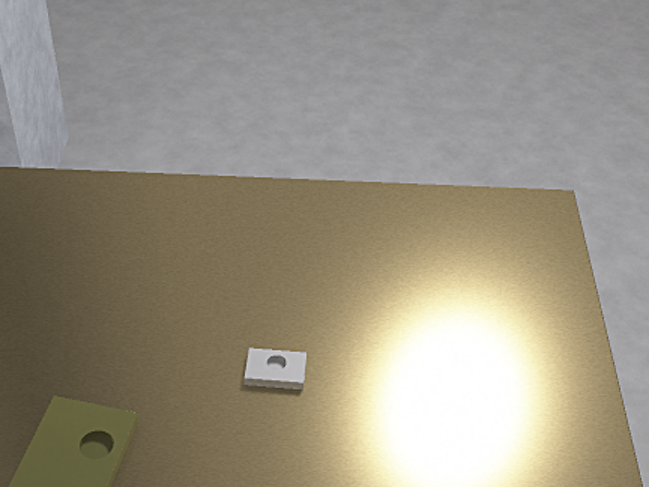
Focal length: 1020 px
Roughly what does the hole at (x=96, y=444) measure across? 3.7 cm.
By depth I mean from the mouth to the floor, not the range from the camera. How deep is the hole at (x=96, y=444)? 1.0 cm.
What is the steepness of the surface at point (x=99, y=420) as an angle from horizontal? 0°.
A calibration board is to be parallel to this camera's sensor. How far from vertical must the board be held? 43°.
